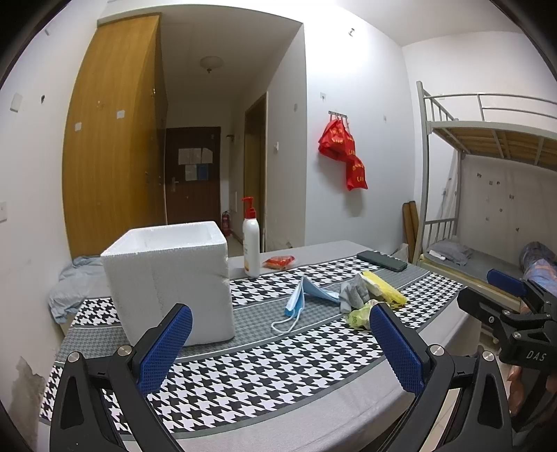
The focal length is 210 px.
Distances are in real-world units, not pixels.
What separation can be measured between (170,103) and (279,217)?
319.5 centimetres

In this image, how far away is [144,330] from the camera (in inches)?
9.72

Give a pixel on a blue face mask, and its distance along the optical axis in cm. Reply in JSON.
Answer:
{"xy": [295, 300], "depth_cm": 38.1}

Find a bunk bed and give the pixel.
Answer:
(485, 266)

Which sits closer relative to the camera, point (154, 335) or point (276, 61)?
point (154, 335)

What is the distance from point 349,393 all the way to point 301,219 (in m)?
1.534

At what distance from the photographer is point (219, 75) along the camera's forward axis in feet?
7.461

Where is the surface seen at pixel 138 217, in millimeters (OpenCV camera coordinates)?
(-1105, -193, 1407)

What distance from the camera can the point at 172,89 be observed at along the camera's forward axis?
8.126 feet

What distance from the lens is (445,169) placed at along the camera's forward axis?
1.783 meters

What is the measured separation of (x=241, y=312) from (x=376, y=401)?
0.285 metres

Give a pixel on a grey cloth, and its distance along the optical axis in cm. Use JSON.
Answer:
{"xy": [353, 294], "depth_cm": 38.6}

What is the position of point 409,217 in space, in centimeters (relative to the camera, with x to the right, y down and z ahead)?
(152.9, -29.0, 218.8)

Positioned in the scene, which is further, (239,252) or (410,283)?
(239,252)

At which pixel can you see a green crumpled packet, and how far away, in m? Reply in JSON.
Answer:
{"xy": [359, 315], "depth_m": 0.333}

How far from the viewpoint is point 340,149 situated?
1.486 m

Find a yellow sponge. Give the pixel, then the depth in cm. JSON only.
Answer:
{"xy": [385, 287], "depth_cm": 39.6}

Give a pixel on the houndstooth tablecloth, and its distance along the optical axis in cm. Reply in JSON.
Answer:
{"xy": [265, 376], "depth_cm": 24.4}

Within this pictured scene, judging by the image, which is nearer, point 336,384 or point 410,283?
point 336,384

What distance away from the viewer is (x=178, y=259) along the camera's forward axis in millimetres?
248

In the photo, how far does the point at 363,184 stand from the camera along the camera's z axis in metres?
1.703

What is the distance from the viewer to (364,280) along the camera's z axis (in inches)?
16.60

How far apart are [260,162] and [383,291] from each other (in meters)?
2.612
